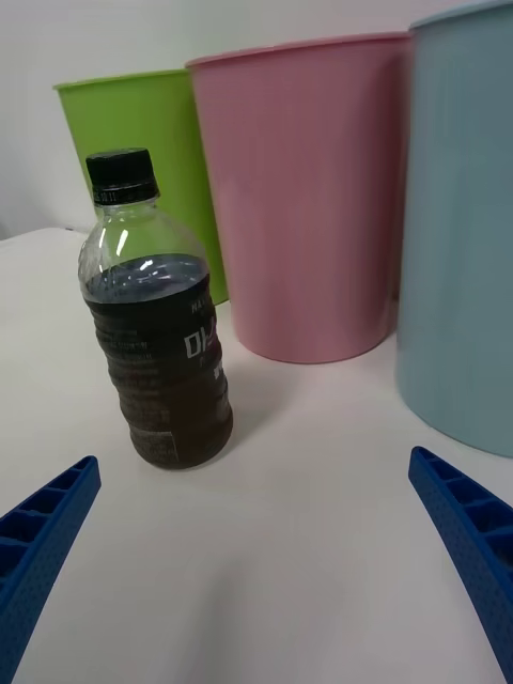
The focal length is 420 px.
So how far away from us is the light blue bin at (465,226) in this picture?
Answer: 203 mm
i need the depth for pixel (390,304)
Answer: 360 mm
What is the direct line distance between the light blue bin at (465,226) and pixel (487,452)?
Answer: 137 mm
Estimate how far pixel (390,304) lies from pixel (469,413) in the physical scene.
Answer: 136 mm
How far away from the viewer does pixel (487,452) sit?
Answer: 251 mm
